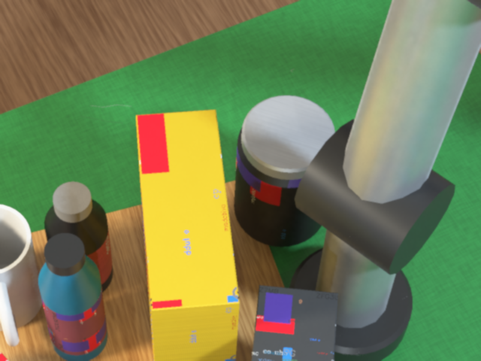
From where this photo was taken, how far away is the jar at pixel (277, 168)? 1003 mm
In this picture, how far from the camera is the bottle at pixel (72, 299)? 949 mm
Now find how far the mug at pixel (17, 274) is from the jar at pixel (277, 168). 224 mm
